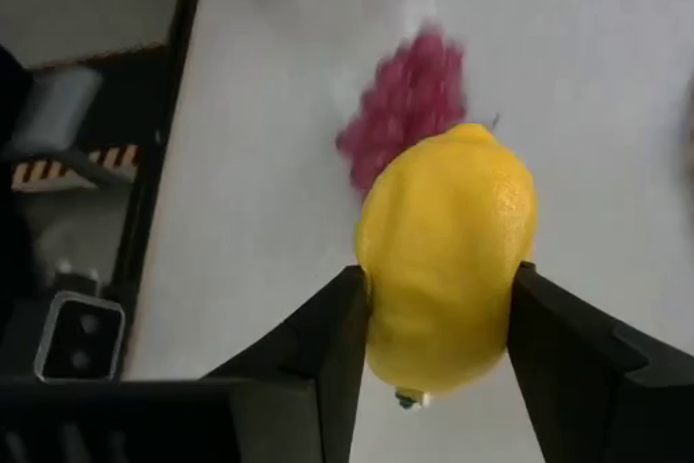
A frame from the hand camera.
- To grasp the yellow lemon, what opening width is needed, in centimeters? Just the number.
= 3.7
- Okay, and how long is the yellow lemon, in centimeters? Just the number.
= 6.6
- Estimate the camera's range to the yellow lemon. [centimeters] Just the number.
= 9.7
